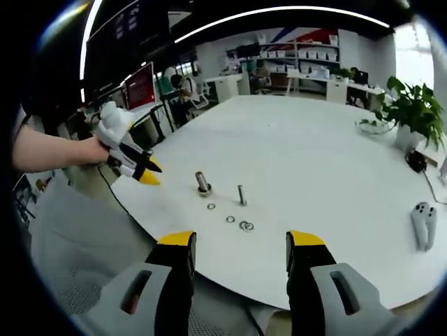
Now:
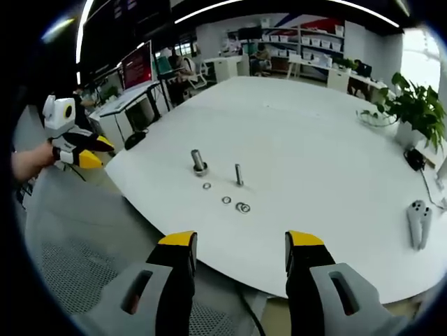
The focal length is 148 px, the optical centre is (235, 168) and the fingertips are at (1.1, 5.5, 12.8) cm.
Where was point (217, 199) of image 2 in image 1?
[221, 218]
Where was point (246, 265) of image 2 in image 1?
[250, 281]
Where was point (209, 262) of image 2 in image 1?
[213, 278]
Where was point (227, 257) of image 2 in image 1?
[232, 274]
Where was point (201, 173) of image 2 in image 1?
[205, 194]
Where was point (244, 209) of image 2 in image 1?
[248, 228]
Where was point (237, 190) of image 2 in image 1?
[240, 210]
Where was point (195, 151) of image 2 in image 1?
[199, 173]
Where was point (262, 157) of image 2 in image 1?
[264, 176]
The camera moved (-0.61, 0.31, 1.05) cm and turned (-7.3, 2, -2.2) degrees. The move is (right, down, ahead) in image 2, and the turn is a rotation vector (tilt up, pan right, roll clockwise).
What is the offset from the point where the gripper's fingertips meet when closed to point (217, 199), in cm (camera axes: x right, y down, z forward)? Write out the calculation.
Same point in image 1: (221, 218)
Lens distortion: small
With the camera's turn undone = (221, 218) rotated by (7.3, -2, 2.2) degrees = (215, 197)
Parallax in x = 215 − 217 = -2 px, too small to triangulate
Depth ≈ 30.1 cm
Right of the camera = (x − centre x) × depth / focal length = (217 − 235) × 30.1 / 148 = -3.7 cm
Down from the camera = (y − centre y) × depth / focal length = (199 − 168) × 30.1 / 148 = 6.3 cm
From the fingertips = (right, down, depth) − fingertips = (-3.7, 6.3, 30.1) − (1.1, 5.5, 12.8) = (-4.8, 0.8, 17.3) cm
If I closed now, would that point be between the fingertips? no
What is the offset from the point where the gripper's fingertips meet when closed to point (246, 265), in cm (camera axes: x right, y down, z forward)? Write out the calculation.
Same point in image 1: (250, 281)
Lens distortion: too large to triangulate
Depth ≈ 20.3 cm
Right of the camera ≈ 1.8 cm
Down from the camera ≈ 15.8 cm
From the fingertips = (right, down, depth) − fingertips = (1.8, 15.8, 20.3) − (1.1, 5.5, 12.8) = (0.7, 10.3, 7.5) cm
If I closed now, would that point be between the fingertips? no
